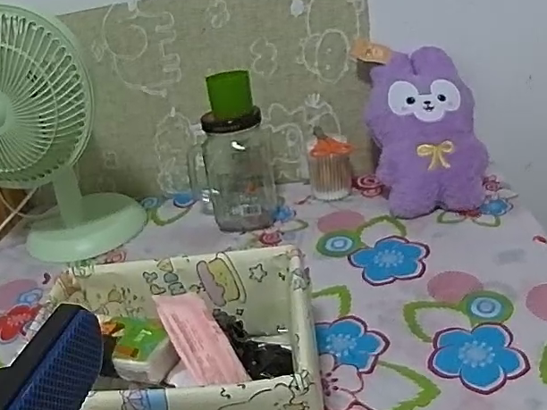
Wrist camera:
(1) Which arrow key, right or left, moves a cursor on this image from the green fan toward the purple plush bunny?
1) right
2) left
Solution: 1
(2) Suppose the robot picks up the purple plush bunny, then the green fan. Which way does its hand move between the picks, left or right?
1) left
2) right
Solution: 1
